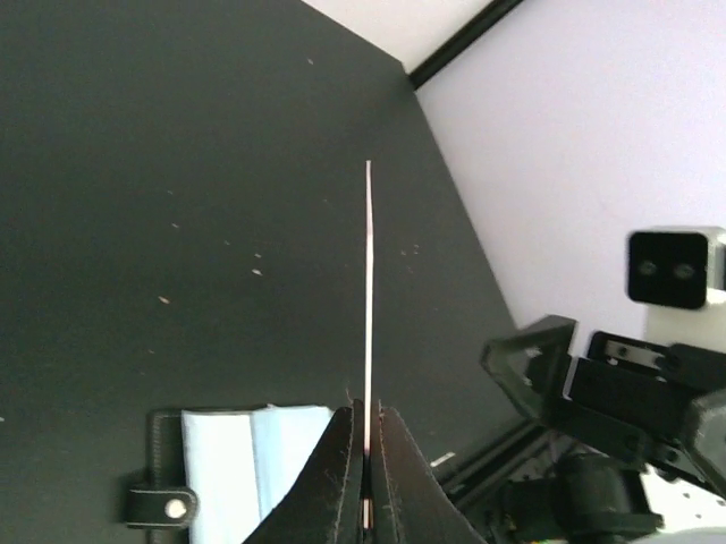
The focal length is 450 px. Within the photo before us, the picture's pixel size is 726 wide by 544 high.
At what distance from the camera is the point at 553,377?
0.259 metres

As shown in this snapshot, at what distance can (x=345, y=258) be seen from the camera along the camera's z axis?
19.62 inches

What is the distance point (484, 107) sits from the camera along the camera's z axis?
87.5cm

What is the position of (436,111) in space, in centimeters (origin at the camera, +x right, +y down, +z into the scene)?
(15.4, -34.9, 94.8)

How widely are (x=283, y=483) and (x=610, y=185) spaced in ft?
2.258

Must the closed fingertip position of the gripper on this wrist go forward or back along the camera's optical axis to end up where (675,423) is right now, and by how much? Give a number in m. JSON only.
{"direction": "forward", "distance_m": 0.126}

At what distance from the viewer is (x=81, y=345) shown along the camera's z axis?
274 mm

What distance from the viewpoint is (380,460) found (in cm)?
6.8

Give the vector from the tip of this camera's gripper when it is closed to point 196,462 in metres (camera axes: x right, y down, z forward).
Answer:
(-0.108, 0.087, 0.188)

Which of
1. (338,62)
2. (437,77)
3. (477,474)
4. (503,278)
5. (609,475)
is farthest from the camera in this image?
(437,77)

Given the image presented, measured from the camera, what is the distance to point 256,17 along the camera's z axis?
1.903ft

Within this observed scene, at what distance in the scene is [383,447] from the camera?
0.234 ft

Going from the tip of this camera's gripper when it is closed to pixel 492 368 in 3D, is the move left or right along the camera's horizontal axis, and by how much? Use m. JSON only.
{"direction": "right", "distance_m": 0.065}

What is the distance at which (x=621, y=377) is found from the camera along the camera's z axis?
0.247 m

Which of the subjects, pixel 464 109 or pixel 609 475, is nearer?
pixel 609 475

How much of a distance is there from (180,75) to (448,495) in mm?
504

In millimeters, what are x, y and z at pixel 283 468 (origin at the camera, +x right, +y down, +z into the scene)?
(-60, 143, 328)

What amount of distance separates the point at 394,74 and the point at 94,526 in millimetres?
816

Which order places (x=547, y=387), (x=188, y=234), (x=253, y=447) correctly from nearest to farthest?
(x=547, y=387)
(x=253, y=447)
(x=188, y=234)

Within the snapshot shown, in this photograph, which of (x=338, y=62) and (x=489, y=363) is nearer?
(x=489, y=363)

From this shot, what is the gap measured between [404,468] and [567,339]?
225 millimetres

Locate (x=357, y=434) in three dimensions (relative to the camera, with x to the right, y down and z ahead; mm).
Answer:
(-1, 28, 78)

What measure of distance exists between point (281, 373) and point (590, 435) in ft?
0.764

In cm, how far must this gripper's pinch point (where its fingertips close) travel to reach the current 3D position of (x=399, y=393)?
38.6

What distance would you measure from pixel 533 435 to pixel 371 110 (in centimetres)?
54.8

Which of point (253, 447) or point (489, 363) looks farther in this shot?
point (253, 447)

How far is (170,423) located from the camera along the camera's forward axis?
29.4 centimetres
